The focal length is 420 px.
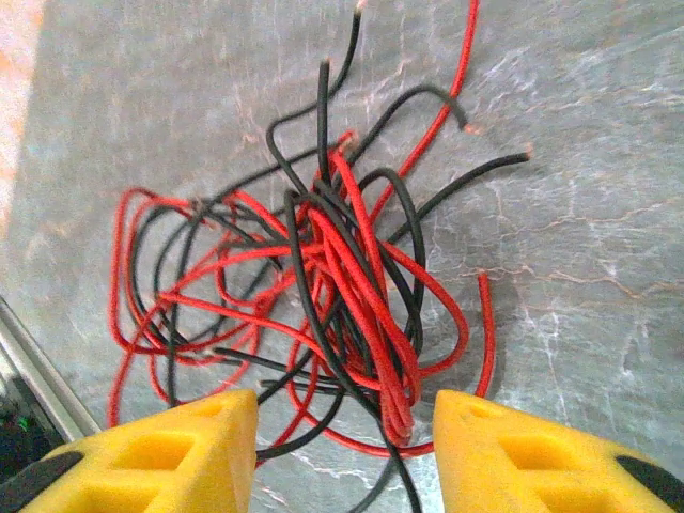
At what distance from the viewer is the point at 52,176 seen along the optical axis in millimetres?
438

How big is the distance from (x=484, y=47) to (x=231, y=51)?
0.167 metres

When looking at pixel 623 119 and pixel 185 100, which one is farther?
pixel 185 100

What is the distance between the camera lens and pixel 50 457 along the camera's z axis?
0.207 ft

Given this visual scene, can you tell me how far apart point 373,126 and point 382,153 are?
0.56 inches

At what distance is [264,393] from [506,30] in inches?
6.95

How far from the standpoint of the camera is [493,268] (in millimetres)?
152

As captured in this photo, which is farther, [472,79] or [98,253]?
[98,253]

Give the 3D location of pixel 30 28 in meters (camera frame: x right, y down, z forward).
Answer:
(-0.421, -0.299, 0.553)

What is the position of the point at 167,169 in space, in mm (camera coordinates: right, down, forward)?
(-128, -60, 297)

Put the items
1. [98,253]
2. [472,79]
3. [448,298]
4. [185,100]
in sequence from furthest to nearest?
1. [98,253]
2. [185,100]
3. [472,79]
4. [448,298]

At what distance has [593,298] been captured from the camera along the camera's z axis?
132mm

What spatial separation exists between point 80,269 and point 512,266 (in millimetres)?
377

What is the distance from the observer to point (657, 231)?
12.3cm

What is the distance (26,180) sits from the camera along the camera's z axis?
1.620ft

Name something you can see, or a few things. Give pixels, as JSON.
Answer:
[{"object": "cables", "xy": [321, 267]}]

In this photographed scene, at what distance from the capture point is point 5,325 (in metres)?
0.472

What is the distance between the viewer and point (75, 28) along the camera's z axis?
1.411 feet
